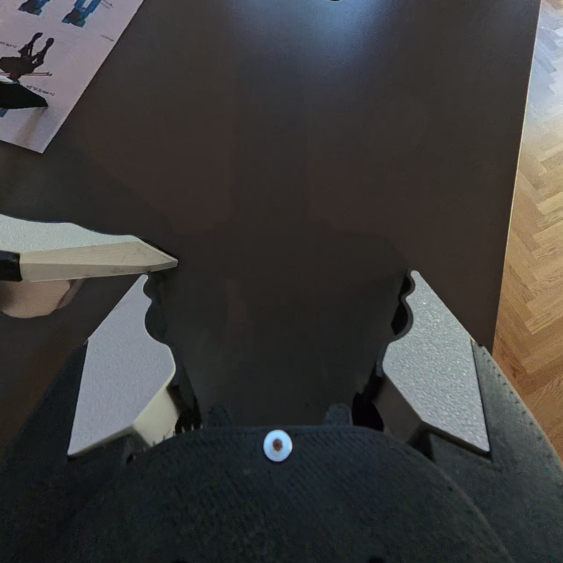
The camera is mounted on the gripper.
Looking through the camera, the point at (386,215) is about 15.2 cm away.
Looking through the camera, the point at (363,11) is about 19.1 cm away.
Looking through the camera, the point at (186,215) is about 15.2 cm away.
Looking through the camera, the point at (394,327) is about 10.3 cm away.
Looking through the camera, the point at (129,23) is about 18.8 cm away.
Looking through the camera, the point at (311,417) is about 12.6 cm away.
